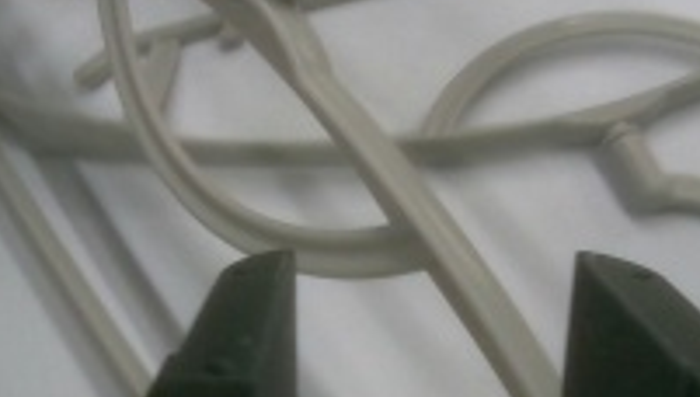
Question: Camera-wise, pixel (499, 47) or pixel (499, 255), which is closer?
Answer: Pixel (499, 255).

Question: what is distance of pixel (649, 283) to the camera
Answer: 9.1 centimeters.

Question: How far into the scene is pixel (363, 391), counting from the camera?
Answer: 21.1 centimeters.

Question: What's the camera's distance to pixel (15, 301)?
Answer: 23.7 centimeters.

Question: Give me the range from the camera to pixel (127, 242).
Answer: 24.6 centimeters.

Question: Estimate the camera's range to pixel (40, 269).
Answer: 24.3 centimeters.

